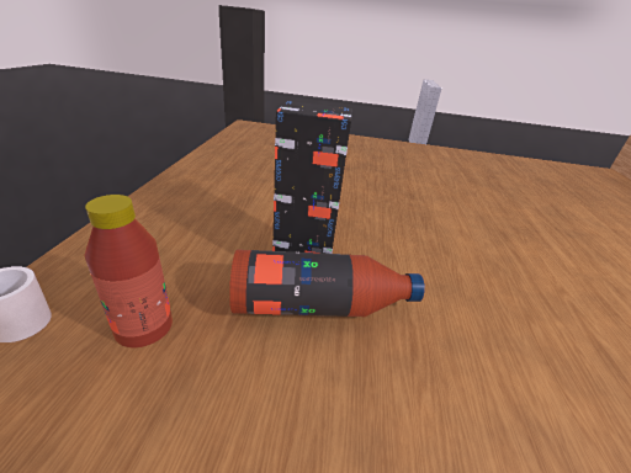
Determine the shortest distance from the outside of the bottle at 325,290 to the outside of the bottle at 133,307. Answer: 2.3in
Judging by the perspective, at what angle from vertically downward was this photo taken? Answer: 57°
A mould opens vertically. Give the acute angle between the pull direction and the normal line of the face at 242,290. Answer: 64°
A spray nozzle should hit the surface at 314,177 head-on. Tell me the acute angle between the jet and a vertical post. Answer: 90°
